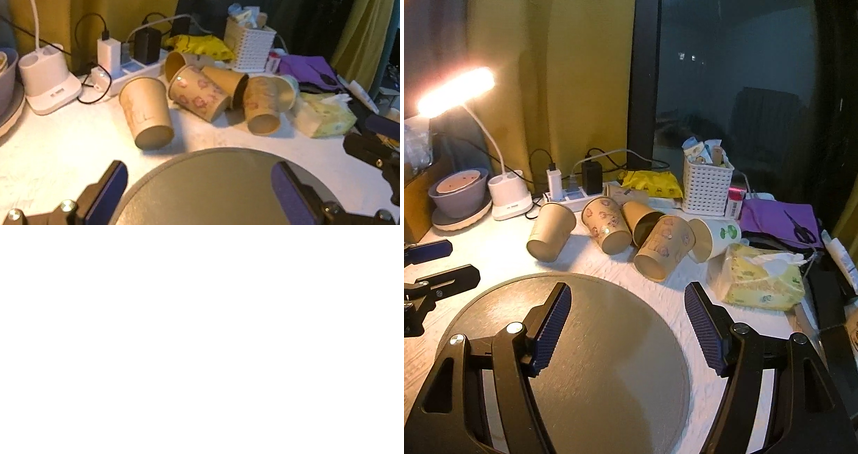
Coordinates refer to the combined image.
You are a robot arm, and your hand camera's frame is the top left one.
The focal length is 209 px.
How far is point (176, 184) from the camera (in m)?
0.233
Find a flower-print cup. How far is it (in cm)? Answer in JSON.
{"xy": [199, 93], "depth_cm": 31.4}
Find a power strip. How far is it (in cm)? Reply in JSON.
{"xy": [128, 66], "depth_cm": 38.1}
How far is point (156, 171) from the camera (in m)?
0.244
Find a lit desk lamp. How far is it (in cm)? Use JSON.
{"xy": [46, 83], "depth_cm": 28.8}
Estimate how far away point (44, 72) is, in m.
0.277
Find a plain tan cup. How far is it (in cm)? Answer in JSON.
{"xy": [146, 112], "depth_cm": 24.8}
